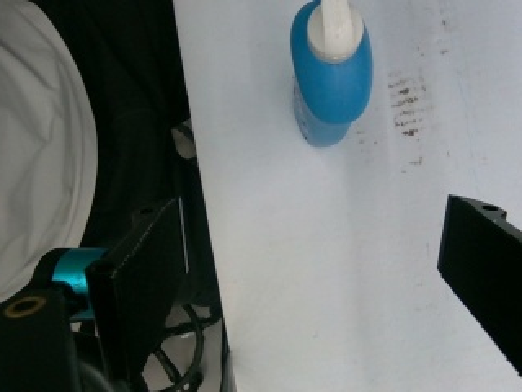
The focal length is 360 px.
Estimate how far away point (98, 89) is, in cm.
41.3
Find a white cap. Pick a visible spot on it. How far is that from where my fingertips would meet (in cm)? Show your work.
Where the fingertips would meet: at (303, 216), depth ≈ 11.2 cm
White cap: at (336, 25), depth ≈ 20.0 cm
Ahead = object depth - fingertip depth = 20.0 - 11.2 = 8.8 cm
Right of the fingertips ≈ 2.6 cm
Down from the fingertips ≈ -10.3 cm
Distance = √(ahead² + right² + down²) = √(8.8² + 2.6² + (-10.3)²) = 13.8 cm
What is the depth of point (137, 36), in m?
0.44
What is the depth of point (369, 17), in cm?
38.8
